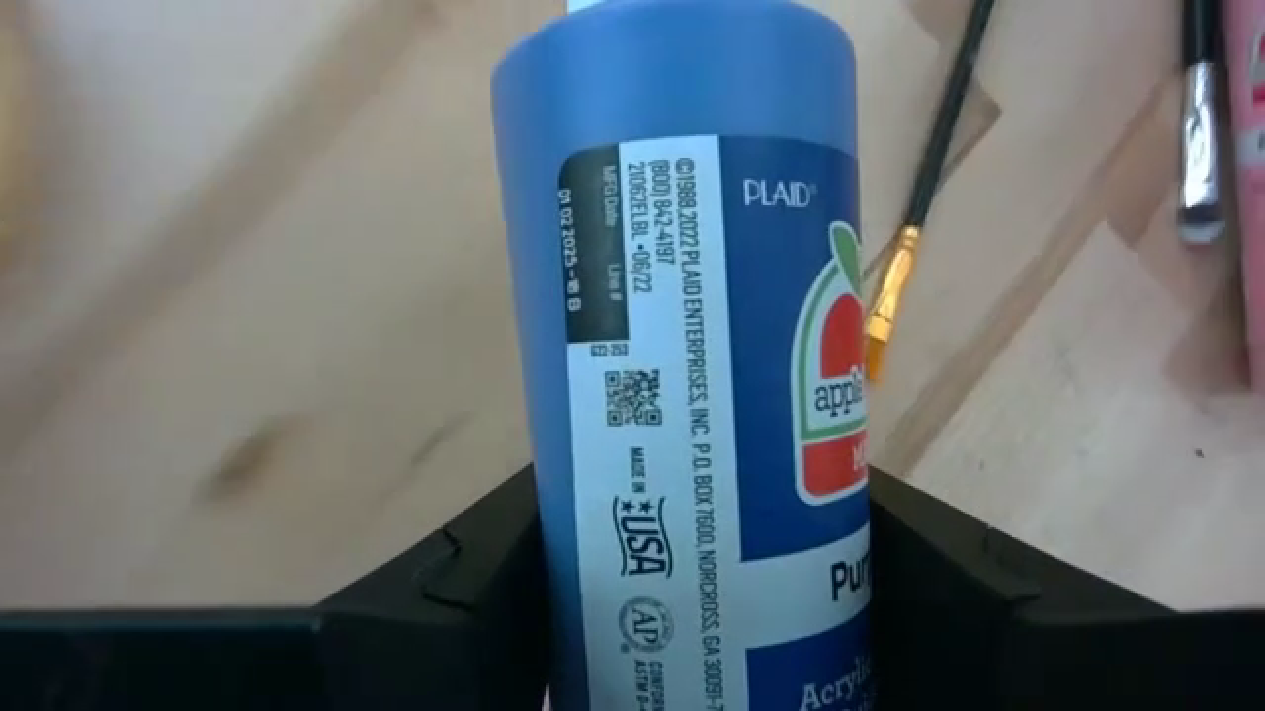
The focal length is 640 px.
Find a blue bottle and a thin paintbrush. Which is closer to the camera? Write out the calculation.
Blue bottle: at (674, 101), depth ≈ 6.3 cm
Thin paintbrush: at (880, 322), depth ≈ 16.5 cm
Depths: 6.3 < 16.5
Answer: blue bottle
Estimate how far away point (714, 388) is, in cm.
6.4
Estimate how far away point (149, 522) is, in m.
0.133
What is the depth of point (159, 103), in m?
0.134
